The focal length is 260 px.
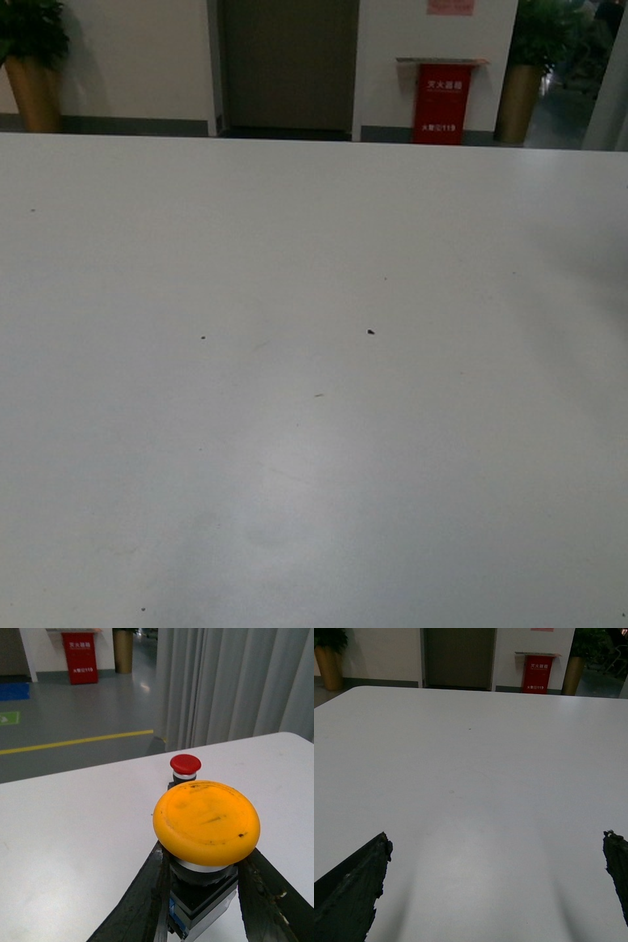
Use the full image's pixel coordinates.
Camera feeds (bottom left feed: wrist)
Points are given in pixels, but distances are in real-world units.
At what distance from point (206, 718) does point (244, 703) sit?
0.347 meters

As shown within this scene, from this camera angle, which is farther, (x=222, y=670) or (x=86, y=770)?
(x=222, y=670)

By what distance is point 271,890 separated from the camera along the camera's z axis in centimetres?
6.8

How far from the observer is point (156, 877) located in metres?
0.075

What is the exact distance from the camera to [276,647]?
83.8 centimetres

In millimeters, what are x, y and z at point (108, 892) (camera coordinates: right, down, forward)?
(-49, 109, 265)

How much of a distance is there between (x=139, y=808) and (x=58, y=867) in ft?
0.418

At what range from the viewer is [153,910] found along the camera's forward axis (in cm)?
6.6

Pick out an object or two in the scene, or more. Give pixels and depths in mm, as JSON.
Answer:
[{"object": "yellow button", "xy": [206, 822], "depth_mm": 83}]

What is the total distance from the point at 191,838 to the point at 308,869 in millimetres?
285

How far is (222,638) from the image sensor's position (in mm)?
1090

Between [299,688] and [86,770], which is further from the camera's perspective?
[299,688]

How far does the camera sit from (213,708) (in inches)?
49.37

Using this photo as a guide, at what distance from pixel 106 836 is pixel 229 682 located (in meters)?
1.045

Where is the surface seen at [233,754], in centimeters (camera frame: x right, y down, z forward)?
(15.1, -6.0, 50.4)

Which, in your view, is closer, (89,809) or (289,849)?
(289,849)

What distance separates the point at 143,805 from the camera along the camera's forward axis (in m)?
0.371

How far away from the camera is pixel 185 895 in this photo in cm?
9.7
